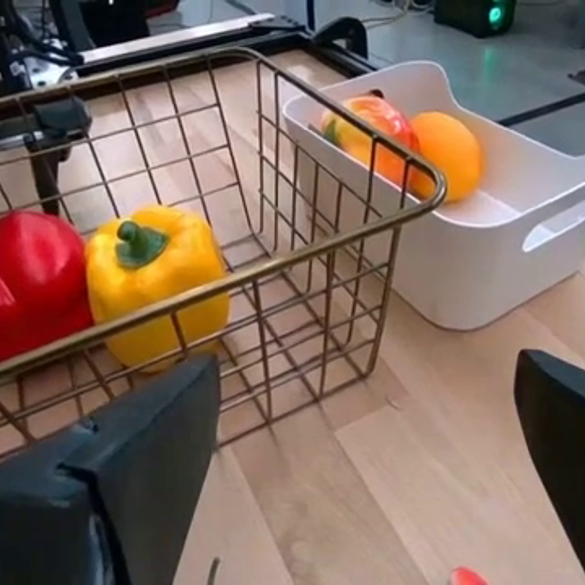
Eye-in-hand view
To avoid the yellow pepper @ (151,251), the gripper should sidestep right.
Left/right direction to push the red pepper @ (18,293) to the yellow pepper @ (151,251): right.
